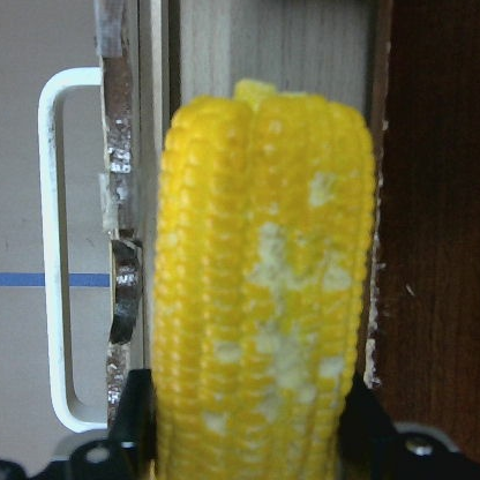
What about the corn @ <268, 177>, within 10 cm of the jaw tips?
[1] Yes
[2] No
[1]
